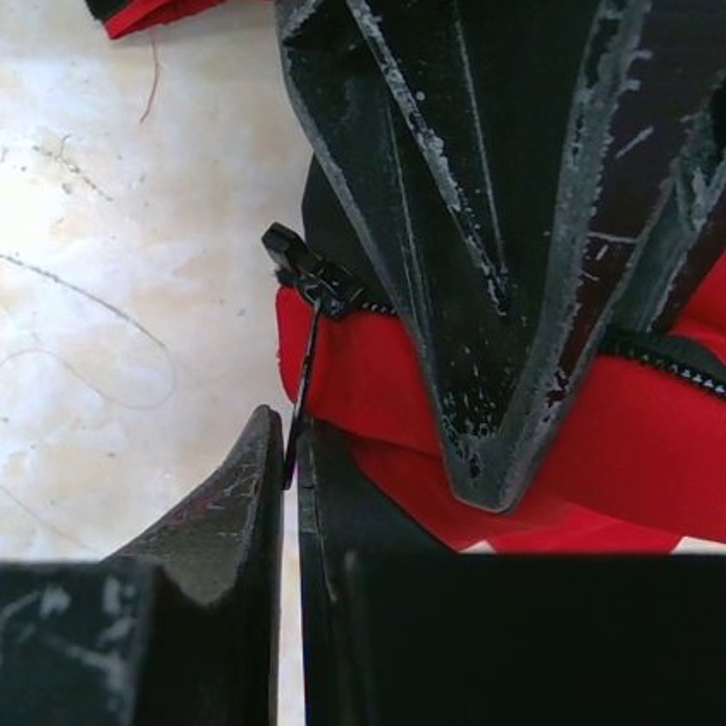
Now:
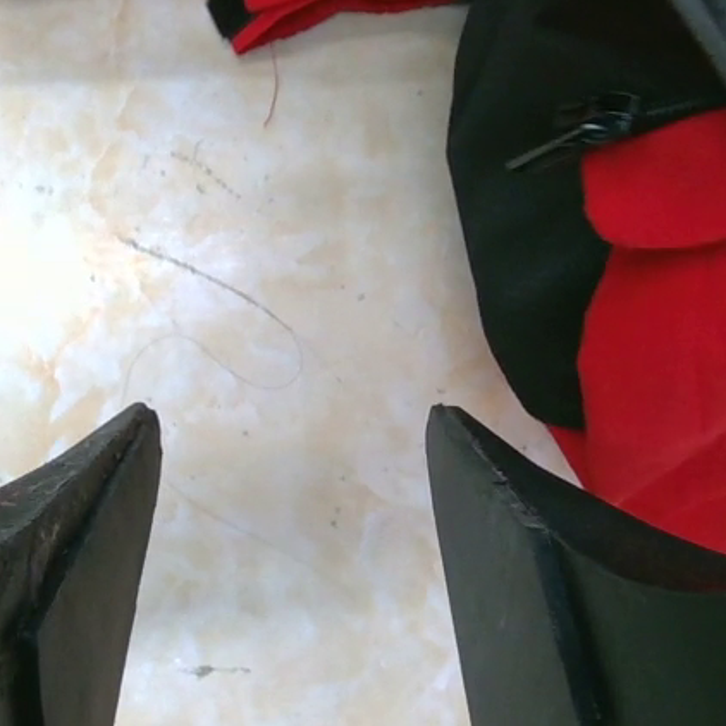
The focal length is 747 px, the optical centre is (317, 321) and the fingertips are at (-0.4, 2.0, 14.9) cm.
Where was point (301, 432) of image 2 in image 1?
[172, 453]
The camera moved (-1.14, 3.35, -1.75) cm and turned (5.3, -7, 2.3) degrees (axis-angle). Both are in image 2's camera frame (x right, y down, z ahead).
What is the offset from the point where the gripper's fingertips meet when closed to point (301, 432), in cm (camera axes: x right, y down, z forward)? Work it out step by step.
In image 1: (172, 453)
Lens distortion: small
Without the rotation = (172, 453) rotated by (-5.3, 7, -2.3) degrees = (270, 527)
Parallax in y = 527 - 432 = 95 px
Pixels from centre = 527 - 321 = 206 px
Depth = (focal length * move down - pixels from centre * move ahead) / parallax = (747 * 3.35 - 206 * (-1.75)) / 95 = (2502.45 - (-360.5)) / 95 = 2862.95 / 95 = 30.1 cm
Right of the camera = (x - centre x) * depth / focal length = (301 - 317) * 30.1 / 747 = -0.6 cm
Down from the camera = (y - centre y) * depth / focal length = (432 - 321) * 30.1 / 747 = 4.5 cm
Offset = (right, down, depth) - fingertips = (-0.6, 4.5, 30.1) - (-0.4, 2.0, 14.9) = (-0.2, 2.5, 15.2) cm
If I closed now, would that point be between the fingertips? no
